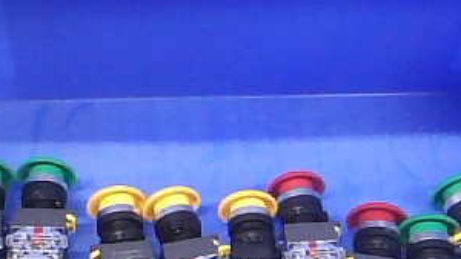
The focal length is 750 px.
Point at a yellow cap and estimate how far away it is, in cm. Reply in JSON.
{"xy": [168, 196], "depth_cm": 47.7}
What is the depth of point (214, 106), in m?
0.572
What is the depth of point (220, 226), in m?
0.496
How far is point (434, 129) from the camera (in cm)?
56.2
